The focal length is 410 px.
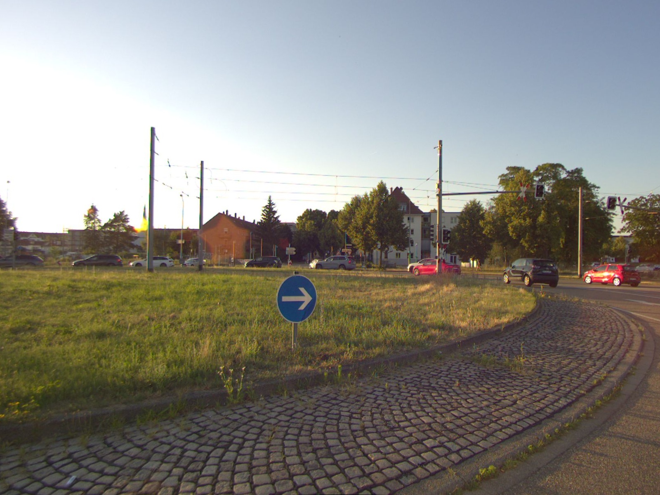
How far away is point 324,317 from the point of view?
7.44 metres

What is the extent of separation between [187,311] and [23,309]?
10.6 ft

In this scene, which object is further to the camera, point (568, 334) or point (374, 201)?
point (374, 201)

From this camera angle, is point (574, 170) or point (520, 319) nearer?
point (520, 319)

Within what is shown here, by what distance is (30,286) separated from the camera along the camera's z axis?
35.9 feet

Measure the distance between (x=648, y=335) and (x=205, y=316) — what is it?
8158mm

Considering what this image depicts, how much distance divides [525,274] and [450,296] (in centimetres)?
1314

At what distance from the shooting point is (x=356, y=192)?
70985 millimetres

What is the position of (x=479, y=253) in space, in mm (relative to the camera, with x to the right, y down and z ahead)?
(21990, 909, 59187)

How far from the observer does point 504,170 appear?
5330cm

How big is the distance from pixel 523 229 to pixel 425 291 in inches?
1395

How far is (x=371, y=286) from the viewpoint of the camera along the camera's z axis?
14392mm

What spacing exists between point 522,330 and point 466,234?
5341 cm

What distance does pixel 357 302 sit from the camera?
9.28m

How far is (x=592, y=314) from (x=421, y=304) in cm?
412

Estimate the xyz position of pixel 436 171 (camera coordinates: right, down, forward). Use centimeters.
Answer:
(689, -473, 2603)

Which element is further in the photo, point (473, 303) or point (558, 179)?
point (558, 179)

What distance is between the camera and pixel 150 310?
7.54 metres

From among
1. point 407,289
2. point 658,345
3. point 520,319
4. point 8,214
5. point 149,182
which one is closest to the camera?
point 658,345

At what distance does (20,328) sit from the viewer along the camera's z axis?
6.15m

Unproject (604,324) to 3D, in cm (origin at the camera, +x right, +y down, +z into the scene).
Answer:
(576, 155, 831)

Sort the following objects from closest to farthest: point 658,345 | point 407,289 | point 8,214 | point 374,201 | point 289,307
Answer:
1. point 289,307
2. point 658,345
3. point 407,289
4. point 374,201
5. point 8,214

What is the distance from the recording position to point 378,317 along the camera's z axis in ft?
24.6
